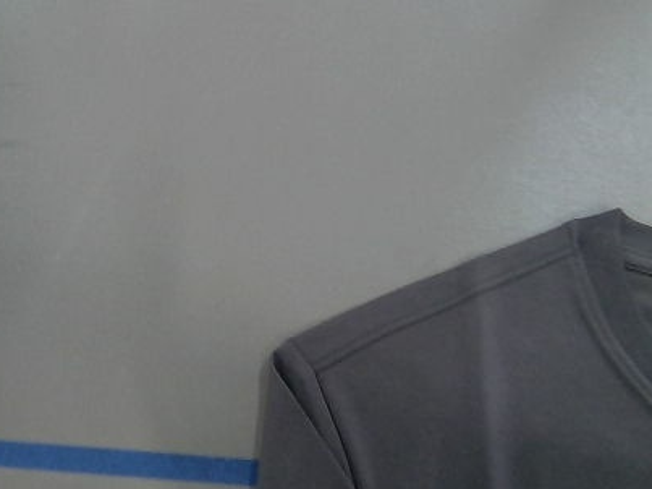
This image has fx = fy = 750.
Estimate the distance between the camera and the surface at x=300, y=392.
A) 24.3 inches
B) 49.1 inches
C) 6.0 inches
D) 12.0 inches
D
Estimate, in the real 3D scene, the distance from the surface at x=481, y=395 to the surface at x=636, y=369.
A) 2.6 inches
B) 5.2 inches
A
I need to know which is nearer the camera, the surface at x=636, y=369 or the surface at x=591, y=60.
A) the surface at x=591, y=60
B) the surface at x=636, y=369
B
Now find how far the surface at x=424, y=28 is from the surface at x=591, y=60.
A) 1.7 inches
B) 3.2 inches
B
Does the surface at x=424, y=28 lie beyond 31 inches of the camera?
A) Yes
B) No
B
Roughly how far is the surface at x=557, y=272 from the surface at x=300, y=392 in the actual scene?
A) 2.7 inches
B) 1.5 inches
C) 0.8 inches
D) 4.8 inches
D
Where along the depth axis is the surface at x=481, y=395, counting from the camera?
A) 12.2 inches
B) 6.1 inches
C) 8.7 inches
A
Say whether the surface at x=414, y=204 is located less than 20 inches from the camera that shot this.
A) Yes
B) No
A
